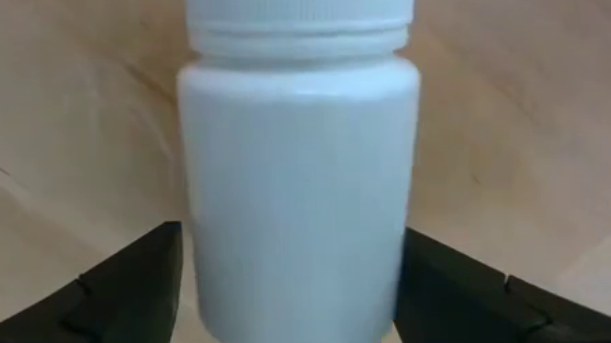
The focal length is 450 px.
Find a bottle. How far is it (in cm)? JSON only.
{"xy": [300, 87], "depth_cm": 6.1}
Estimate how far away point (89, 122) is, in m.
0.103
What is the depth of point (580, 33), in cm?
8.7
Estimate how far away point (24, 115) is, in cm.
10.3
